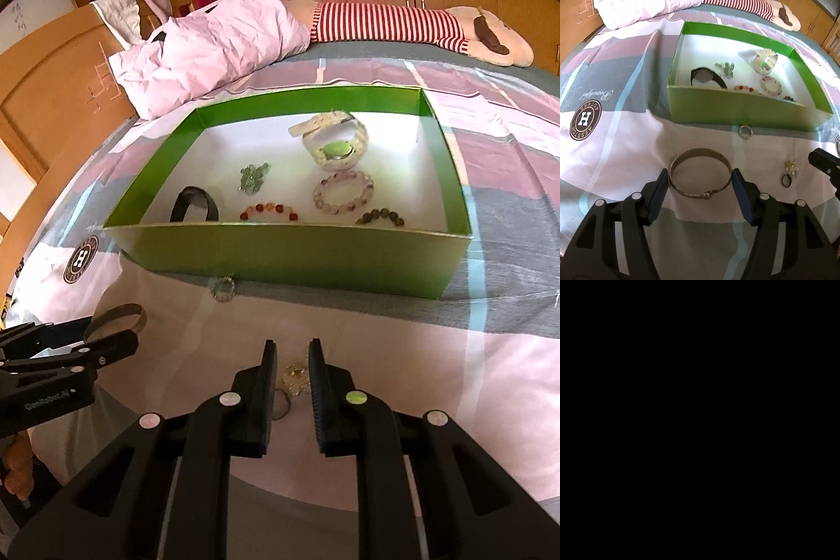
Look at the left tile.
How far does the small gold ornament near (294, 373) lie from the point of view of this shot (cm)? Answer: about 16.9 cm
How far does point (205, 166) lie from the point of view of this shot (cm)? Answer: about 31.6 cm
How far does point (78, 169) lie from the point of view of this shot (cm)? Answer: about 47.5 cm
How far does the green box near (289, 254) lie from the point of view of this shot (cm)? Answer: about 16.3 cm
